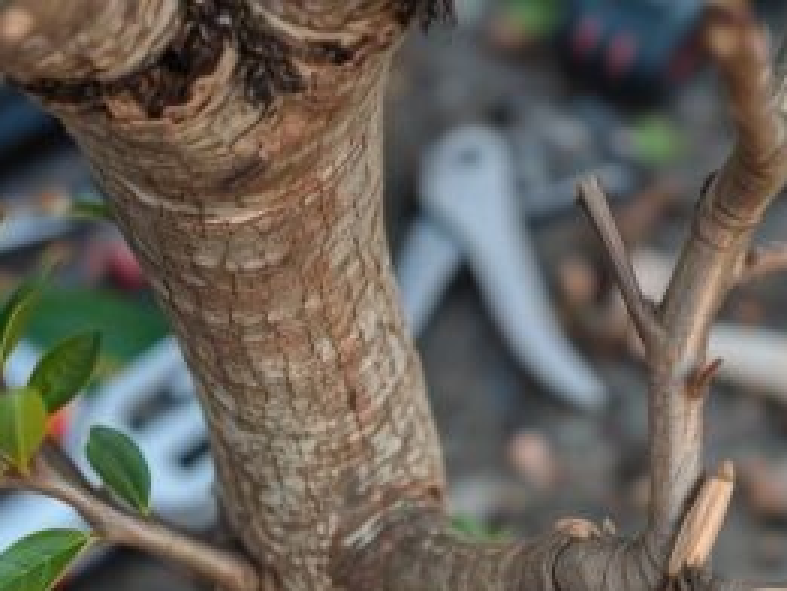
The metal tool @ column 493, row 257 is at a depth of 31.5 inches.
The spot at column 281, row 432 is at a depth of 19.5 inches.
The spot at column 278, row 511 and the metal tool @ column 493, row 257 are 12.0 inches apart.
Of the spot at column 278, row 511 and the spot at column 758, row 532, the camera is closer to the spot at column 278, row 511.
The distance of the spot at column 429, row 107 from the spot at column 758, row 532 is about 7.2 inches.
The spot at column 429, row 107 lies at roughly 33.9 inches from the camera.
